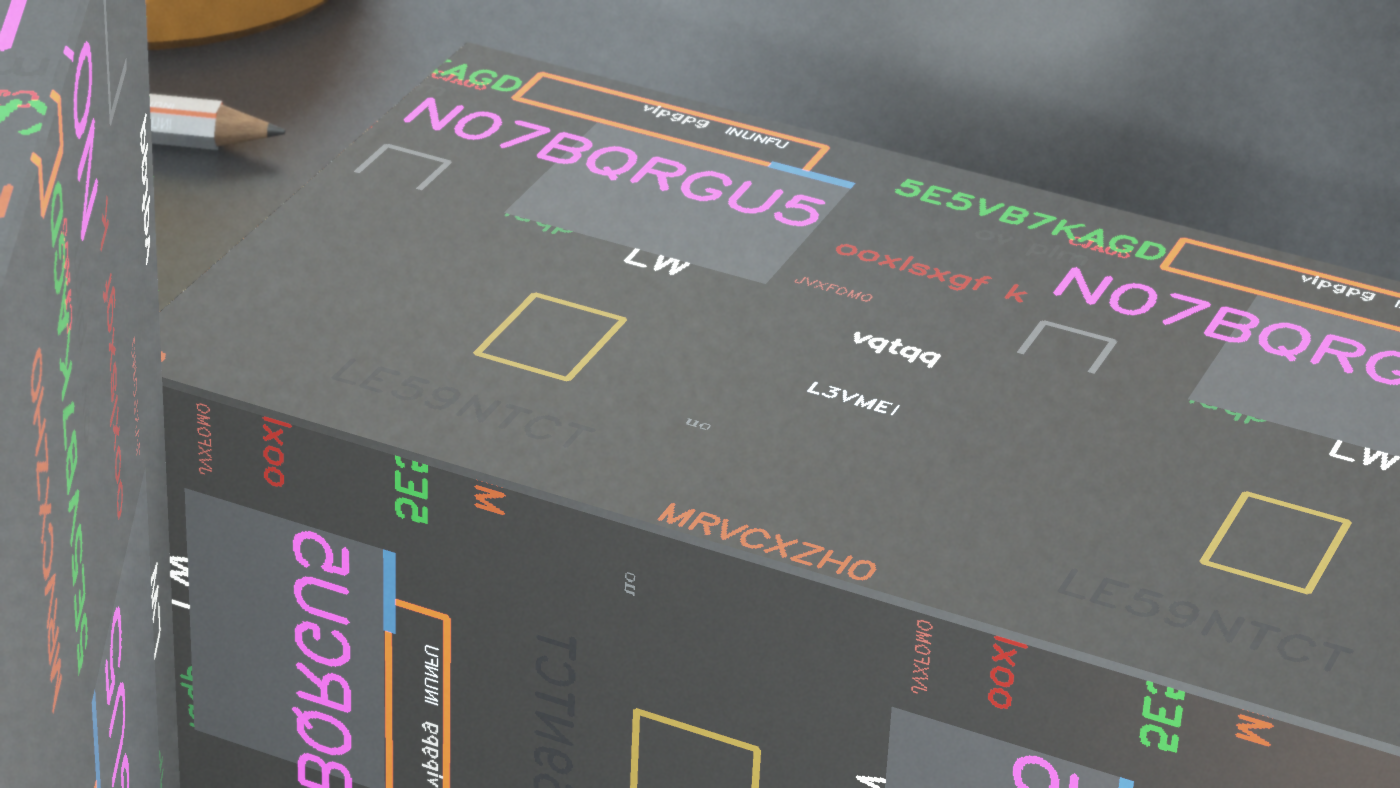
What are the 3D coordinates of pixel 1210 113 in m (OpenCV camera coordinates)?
(0.103, -0.057, 0.776)

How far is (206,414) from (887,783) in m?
0.11

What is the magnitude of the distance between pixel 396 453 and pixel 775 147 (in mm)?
100

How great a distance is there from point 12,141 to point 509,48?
38.0 cm

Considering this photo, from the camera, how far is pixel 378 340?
534mm

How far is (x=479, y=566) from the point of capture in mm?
515

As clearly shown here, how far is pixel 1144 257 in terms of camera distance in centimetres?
56.1

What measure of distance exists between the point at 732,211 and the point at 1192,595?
0.361ft

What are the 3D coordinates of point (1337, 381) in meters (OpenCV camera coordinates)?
(0.089, -0.002, 0.535)

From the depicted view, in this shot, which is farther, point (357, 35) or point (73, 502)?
point (357, 35)

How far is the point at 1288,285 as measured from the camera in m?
0.56

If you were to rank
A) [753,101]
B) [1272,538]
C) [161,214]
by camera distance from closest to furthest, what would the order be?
[1272,538] < [161,214] < [753,101]

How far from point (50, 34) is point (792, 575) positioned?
0.400 ft

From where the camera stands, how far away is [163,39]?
0.78 m

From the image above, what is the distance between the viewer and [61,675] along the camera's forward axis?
439mm

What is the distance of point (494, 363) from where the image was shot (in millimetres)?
530

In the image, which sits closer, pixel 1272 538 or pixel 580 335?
pixel 1272 538

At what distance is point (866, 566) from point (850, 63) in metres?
0.31

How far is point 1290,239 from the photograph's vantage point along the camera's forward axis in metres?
0.73

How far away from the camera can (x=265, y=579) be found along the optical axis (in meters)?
0.53

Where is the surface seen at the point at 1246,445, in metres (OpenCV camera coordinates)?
(0.074, 0.007, 0.520)

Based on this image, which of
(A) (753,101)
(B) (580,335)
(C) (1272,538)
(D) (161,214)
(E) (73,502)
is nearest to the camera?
(E) (73,502)
